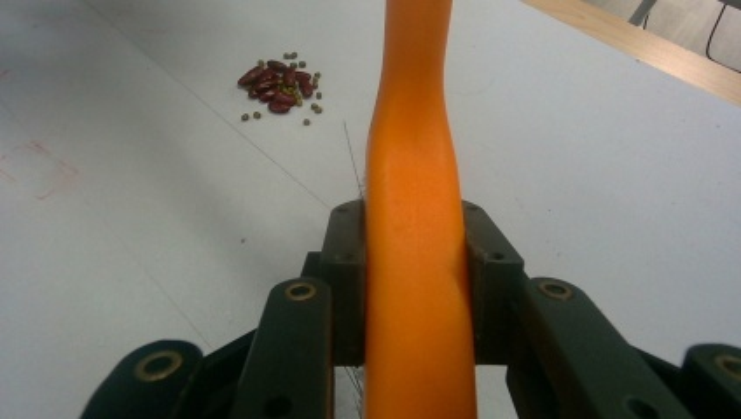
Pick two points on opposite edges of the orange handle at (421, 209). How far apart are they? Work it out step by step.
Physical size ≈ 2.2 cm
Edges: (367, 209), (460, 209)
Size in the image = 460 - 367 = 93 px
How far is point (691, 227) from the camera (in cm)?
23.5
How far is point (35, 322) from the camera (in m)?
0.174
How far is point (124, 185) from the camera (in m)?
0.217
